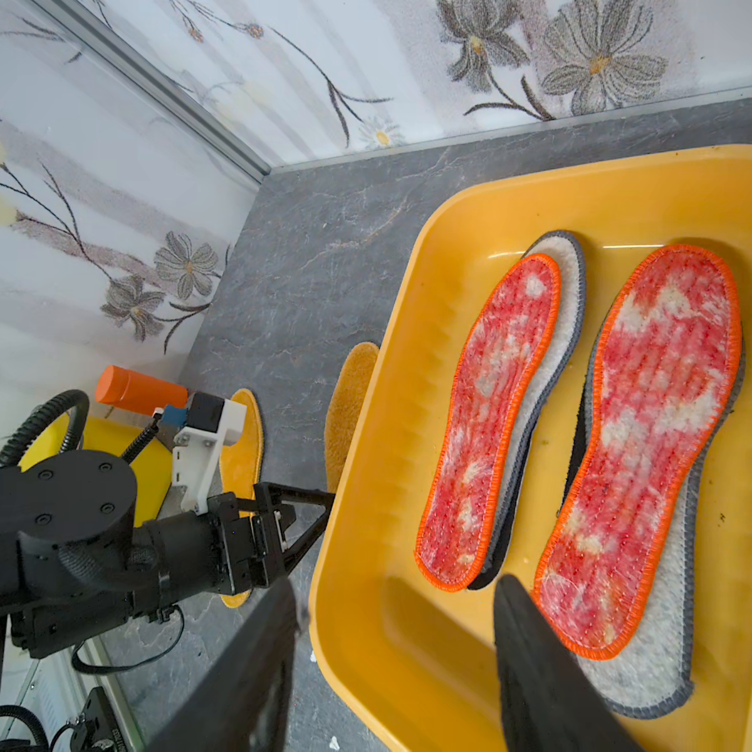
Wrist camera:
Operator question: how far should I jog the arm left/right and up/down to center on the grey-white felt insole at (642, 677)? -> Jog 13.3 cm to the right and 14.8 cm down.
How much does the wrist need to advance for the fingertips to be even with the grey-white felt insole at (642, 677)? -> Approx. 7.0 cm.
